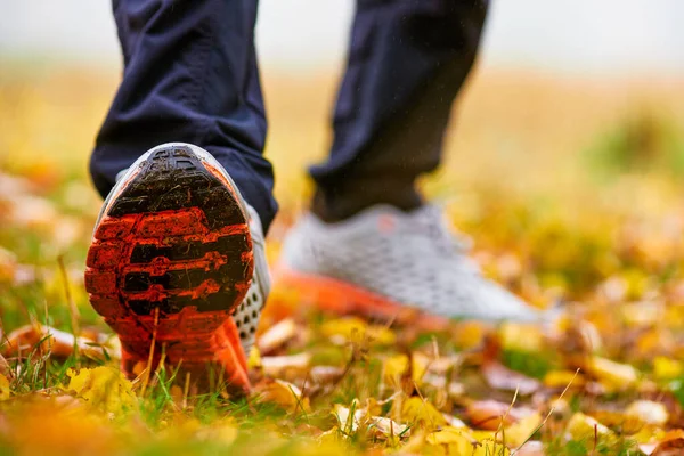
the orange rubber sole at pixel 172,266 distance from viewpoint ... 0.733 m
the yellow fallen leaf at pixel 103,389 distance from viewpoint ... 0.717 m
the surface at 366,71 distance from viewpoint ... 1.083 m
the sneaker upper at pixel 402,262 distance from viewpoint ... 1.156 m
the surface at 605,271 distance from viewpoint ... 1.429 m
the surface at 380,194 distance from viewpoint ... 1.133 m
